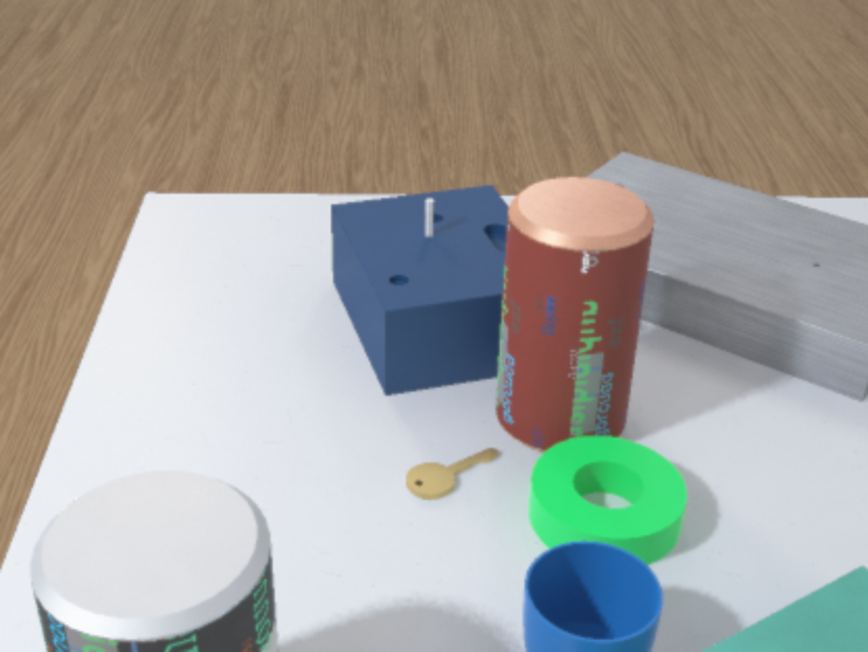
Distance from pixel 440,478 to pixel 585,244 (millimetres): 132mm
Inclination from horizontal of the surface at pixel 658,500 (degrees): 0 degrees
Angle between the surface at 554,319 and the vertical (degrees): 0 degrees
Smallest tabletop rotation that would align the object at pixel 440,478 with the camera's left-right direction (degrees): 26 degrees
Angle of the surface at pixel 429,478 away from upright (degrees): 89 degrees
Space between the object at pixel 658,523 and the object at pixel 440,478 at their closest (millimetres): 27mm
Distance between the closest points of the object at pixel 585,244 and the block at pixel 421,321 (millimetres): 10mm
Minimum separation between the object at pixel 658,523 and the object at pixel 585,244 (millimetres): 5mm
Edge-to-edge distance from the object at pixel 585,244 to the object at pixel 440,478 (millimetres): 11mm
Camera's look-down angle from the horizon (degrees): 33 degrees
